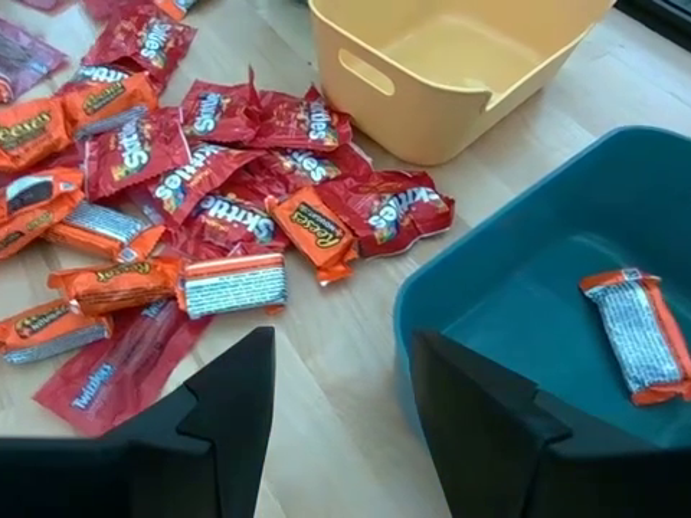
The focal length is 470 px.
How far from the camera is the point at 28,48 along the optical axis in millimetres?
366

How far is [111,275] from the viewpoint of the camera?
9.33 inches

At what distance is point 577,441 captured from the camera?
6.2cm

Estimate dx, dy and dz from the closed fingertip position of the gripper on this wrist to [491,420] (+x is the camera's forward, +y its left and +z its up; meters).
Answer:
(-0.036, -0.022, -0.006)

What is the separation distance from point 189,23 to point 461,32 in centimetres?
24.3

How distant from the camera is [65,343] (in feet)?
0.766

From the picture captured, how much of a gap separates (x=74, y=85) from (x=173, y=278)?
0.194m

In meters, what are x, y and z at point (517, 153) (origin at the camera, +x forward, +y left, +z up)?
(0.356, -0.125, 0.078)

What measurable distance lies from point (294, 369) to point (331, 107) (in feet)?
0.642

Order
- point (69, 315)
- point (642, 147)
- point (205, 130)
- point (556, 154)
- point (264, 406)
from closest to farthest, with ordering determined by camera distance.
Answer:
point (264, 406) → point (69, 315) → point (642, 147) → point (205, 130) → point (556, 154)

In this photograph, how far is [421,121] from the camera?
29.5cm

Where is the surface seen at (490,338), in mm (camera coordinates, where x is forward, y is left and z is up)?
(270, -80, -45)

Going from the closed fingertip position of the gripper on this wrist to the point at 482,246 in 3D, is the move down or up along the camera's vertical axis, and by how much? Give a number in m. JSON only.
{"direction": "up", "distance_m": 0.025}

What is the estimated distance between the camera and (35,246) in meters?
0.273

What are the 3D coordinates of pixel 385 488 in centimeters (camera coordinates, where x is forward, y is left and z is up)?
(22.5, -1.9, -11.0)

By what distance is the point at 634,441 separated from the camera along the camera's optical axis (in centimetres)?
6.4

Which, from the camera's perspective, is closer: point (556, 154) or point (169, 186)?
point (169, 186)

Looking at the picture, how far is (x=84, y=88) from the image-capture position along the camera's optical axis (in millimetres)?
327

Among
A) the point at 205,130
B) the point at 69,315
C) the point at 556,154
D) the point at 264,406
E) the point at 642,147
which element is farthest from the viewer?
the point at 556,154

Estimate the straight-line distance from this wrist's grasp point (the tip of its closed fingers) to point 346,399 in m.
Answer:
0.147

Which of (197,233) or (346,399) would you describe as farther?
(197,233)

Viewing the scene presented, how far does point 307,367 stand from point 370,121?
17.4cm

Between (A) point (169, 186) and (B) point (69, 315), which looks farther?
(A) point (169, 186)

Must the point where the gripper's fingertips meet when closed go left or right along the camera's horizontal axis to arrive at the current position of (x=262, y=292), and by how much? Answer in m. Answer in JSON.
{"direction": "left", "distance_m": 0.046}

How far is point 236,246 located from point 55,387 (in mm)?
122

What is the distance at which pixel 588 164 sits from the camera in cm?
25.6

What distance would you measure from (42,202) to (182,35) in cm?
20.6
